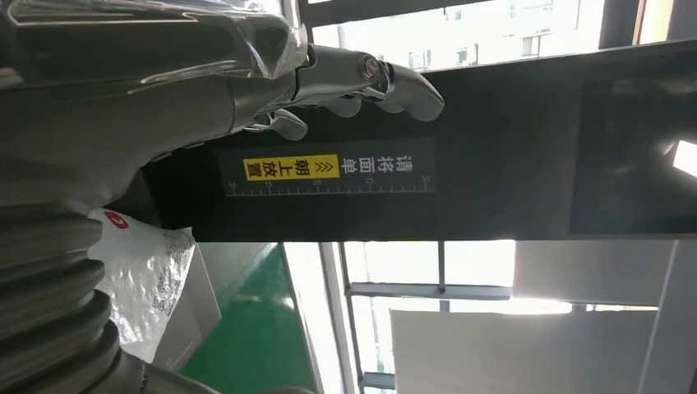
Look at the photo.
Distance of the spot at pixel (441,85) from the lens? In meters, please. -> 0.274 meters
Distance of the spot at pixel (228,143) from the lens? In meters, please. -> 0.336 meters
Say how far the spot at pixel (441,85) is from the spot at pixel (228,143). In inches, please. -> 7.9 inches
